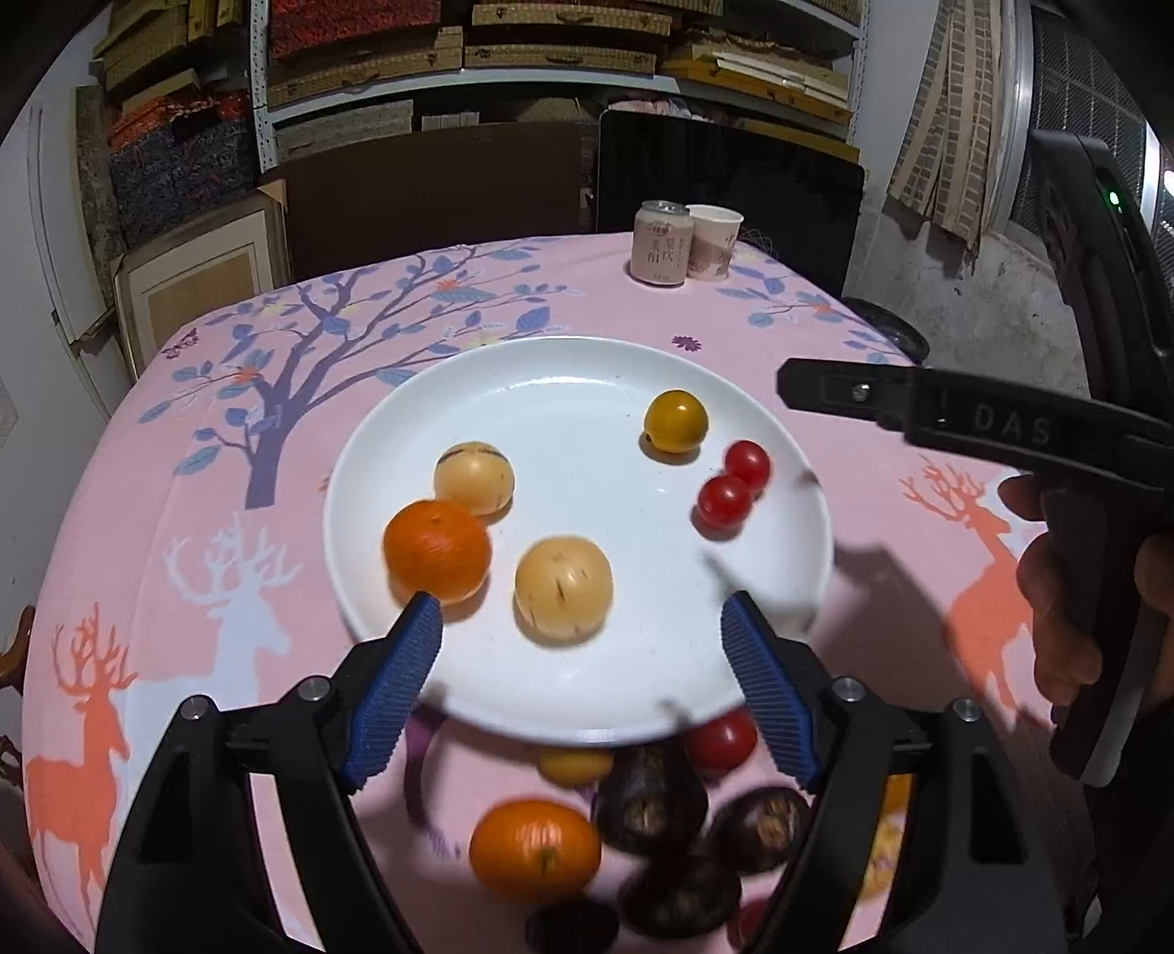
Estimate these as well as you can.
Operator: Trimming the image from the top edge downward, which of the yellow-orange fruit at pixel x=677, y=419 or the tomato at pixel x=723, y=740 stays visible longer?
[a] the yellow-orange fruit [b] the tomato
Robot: b
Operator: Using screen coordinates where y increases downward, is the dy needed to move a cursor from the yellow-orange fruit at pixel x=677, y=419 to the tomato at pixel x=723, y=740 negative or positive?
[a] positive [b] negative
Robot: a
